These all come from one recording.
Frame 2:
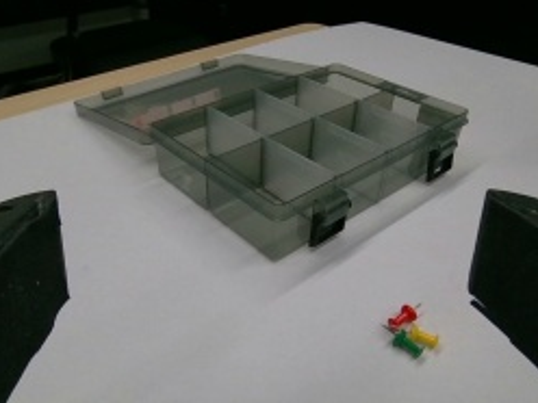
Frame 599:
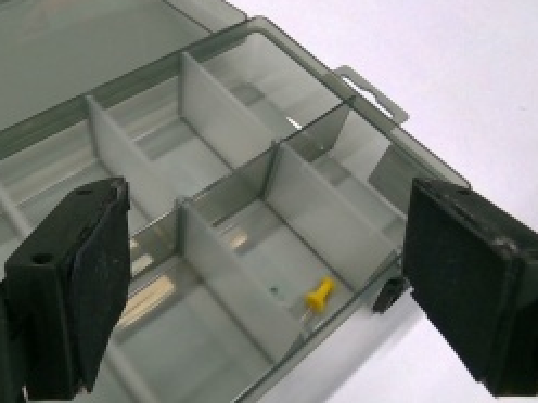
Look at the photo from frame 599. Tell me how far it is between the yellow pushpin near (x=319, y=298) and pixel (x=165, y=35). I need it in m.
distance from the yellow pushpin near (x=319, y=298) to pixel (x=165, y=35) is roughly 0.166 meters
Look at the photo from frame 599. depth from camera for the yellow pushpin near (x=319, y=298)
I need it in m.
The camera is separated from the yellow pushpin near (x=319, y=298) by 0.194 meters.
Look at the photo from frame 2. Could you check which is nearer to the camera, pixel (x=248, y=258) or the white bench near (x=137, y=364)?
In the depth comparison of pixel (x=248, y=258) and the white bench near (x=137, y=364), the closer one is the white bench near (x=137, y=364).
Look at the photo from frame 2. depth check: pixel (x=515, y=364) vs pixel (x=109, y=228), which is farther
As for pixel (x=515, y=364) and pixel (x=109, y=228), the farther away is pixel (x=109, y=228).
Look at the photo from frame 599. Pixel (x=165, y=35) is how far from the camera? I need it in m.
In camera coordinates, pixel (x=165, y=35) has a depth of 0.259 meters.
